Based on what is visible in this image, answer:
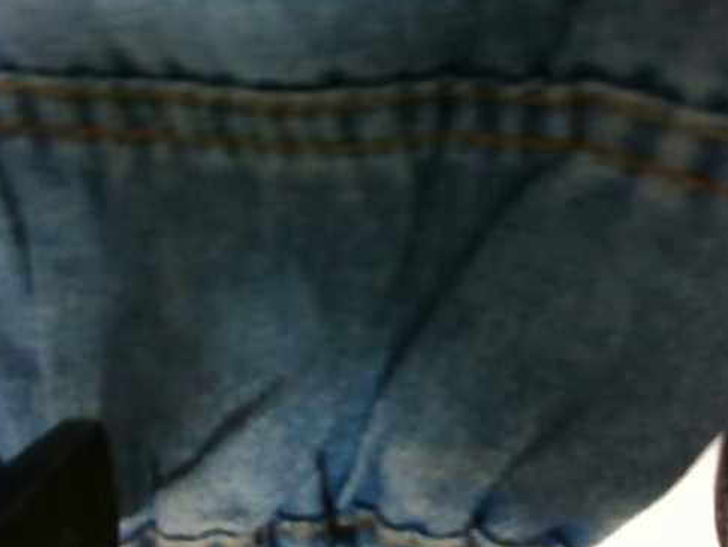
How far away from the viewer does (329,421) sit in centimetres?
12.5

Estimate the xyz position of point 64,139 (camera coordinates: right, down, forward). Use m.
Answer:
(-0.038, -0.017, 0.117)

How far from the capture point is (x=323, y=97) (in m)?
0.11

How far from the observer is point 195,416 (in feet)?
0.41

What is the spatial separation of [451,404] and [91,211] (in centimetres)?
5.3

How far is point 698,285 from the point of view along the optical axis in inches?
4.25

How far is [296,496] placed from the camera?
12.9cm

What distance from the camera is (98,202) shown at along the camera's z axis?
4.70 inches

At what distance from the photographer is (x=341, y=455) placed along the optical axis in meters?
0.13

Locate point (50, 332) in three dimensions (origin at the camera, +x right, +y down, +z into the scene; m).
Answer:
(-0.042, 0.008, 0.125)

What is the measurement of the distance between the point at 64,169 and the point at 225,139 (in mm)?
22

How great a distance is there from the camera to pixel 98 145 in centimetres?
11.7

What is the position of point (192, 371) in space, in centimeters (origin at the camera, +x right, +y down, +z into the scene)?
(-2.3, 1.3, 12.4)

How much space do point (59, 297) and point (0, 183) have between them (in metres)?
0.02

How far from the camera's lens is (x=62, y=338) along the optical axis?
4.91 inches

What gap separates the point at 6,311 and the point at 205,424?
0.03 metres

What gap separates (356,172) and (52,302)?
0.04 meters

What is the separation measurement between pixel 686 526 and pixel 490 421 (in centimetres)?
3.0
